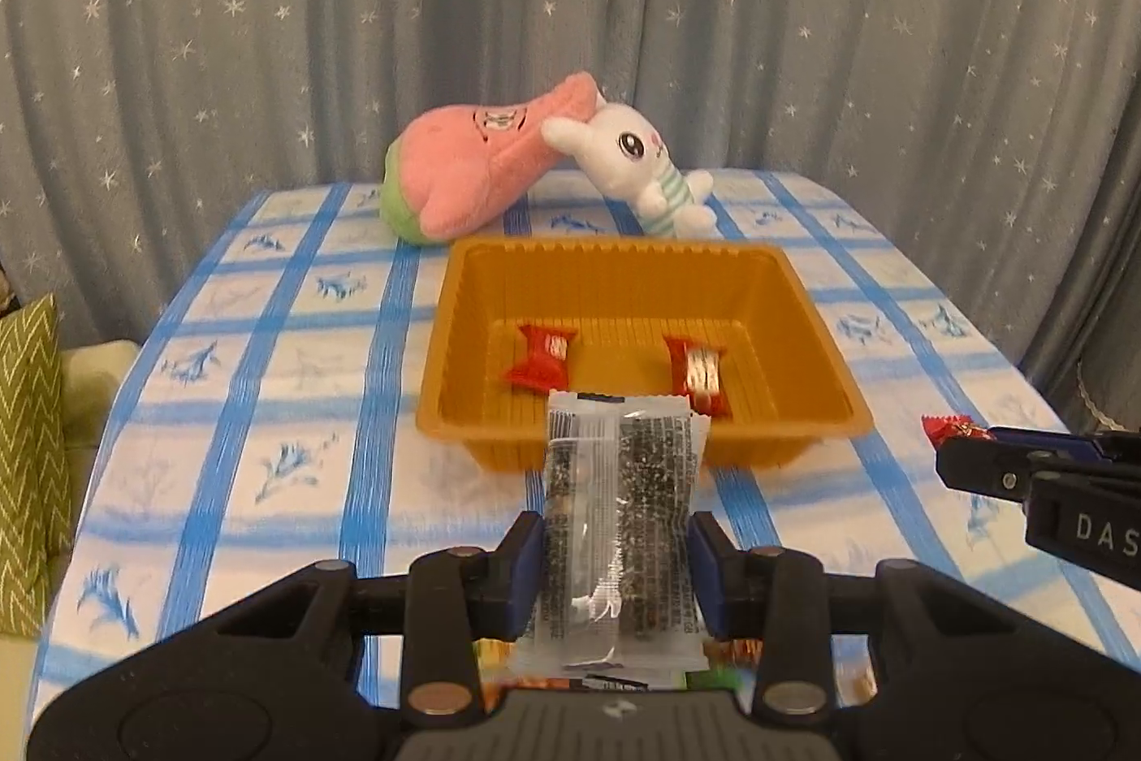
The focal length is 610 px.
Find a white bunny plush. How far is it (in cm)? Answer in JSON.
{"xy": [623, 154], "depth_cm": 54.4}
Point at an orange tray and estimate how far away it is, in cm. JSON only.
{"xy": [623, 290], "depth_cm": 49.9}
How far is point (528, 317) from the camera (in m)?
0.500
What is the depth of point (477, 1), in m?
0.708
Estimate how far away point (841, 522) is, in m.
0.371
